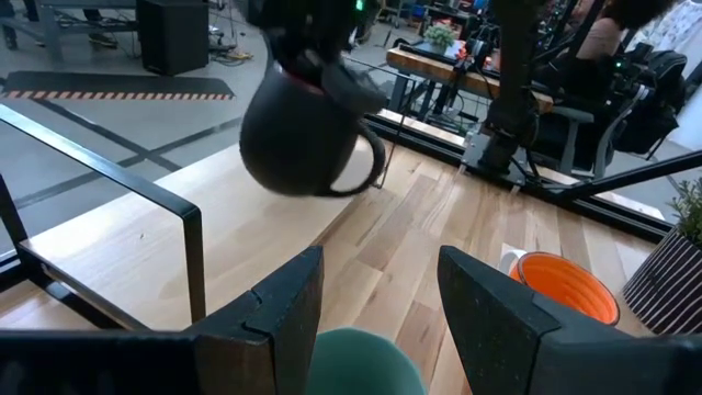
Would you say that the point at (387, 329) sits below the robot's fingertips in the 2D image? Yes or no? yes
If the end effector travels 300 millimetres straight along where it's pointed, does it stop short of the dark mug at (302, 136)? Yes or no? no
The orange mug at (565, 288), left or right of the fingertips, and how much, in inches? right 7.7 inches
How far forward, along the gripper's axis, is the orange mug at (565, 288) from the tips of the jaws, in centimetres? 19.7 centimetres
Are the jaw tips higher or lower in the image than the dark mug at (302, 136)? lower
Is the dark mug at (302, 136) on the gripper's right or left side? left
